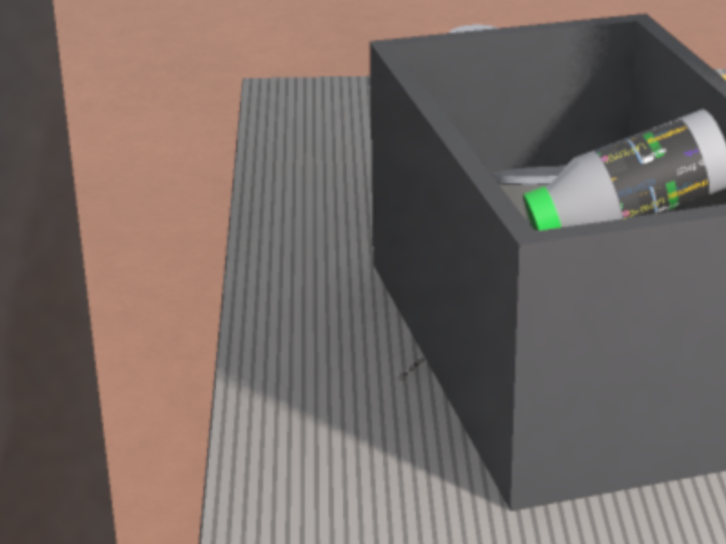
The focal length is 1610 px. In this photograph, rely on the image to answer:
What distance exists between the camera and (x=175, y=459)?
2.06 metres

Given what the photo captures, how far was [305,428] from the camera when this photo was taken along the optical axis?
3.196ft

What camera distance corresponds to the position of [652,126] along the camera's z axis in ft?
3.60

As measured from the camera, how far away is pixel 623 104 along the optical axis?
1.13m

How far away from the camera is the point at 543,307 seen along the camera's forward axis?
837 millimetres

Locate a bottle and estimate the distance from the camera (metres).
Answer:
(636, 176), 0.908 metres

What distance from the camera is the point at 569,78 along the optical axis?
110.7cm

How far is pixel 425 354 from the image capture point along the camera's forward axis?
3.406 ft

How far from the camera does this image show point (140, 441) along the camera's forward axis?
2.10 metres
